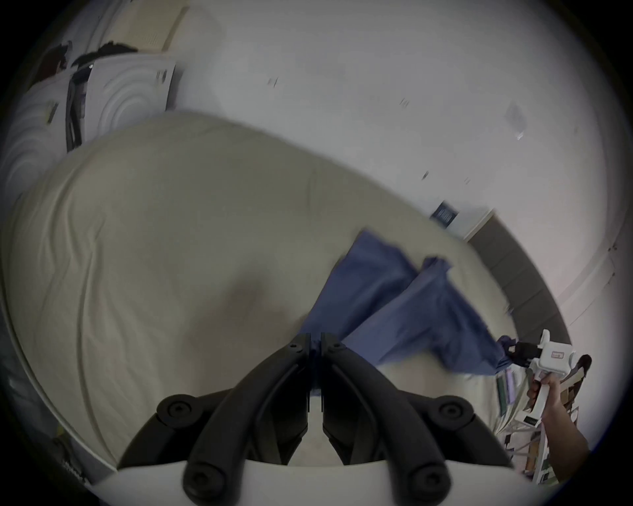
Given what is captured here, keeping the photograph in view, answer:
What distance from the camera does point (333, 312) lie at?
0.260m

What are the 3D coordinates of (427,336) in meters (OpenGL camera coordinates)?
(0.210, -0.158, -0.295)

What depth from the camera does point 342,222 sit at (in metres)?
0.440

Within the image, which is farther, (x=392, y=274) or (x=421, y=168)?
(x=421, y=168)

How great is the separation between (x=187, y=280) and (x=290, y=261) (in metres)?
0.156

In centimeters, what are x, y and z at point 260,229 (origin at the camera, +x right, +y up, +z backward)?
(-9.7, 4.3, -31.5)

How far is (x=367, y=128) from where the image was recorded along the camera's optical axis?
2.637ft

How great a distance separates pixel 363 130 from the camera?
2.664ft

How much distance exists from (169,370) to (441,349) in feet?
1.421

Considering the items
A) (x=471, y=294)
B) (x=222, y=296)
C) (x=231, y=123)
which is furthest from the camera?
(x=231, y=123)

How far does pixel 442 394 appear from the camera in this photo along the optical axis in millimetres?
226

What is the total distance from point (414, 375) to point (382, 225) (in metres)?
0.408

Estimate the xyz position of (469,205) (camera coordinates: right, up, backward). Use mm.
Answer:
(1041, 329, -977)

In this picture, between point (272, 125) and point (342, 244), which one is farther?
point (272, 125)

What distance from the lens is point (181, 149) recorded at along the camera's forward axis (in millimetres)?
382

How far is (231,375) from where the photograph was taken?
0.511ft

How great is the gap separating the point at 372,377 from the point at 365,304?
9.28 inches

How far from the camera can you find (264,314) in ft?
0.721

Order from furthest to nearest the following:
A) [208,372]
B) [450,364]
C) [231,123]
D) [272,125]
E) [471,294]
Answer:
[272,125] → [231,123] → [471,294] → [450,364] → [208,372]

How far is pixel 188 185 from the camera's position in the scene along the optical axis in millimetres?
307

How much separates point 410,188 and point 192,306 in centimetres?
116.3

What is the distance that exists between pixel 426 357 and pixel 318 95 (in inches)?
42.87

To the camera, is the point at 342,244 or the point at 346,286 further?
the point at 342,244
